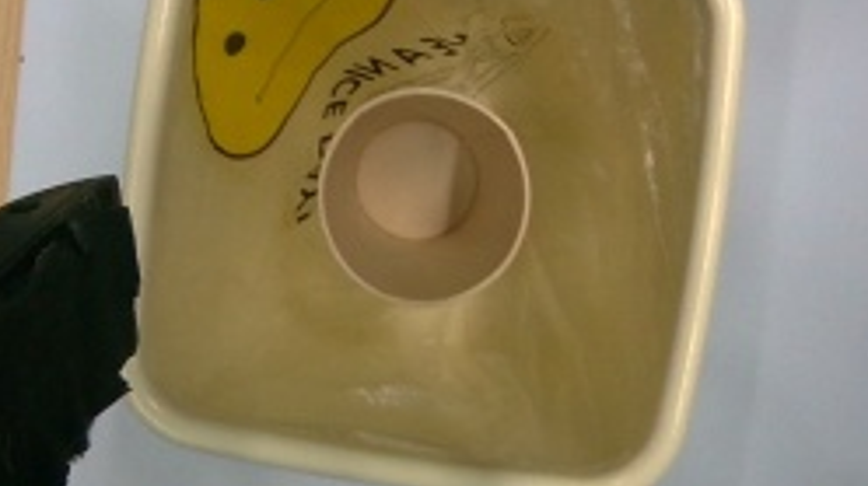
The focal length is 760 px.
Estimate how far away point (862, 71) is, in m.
0.328
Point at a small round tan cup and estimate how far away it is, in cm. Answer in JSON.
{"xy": [425, 190], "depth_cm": 32.7}
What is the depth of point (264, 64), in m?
0.257
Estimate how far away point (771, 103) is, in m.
0.332
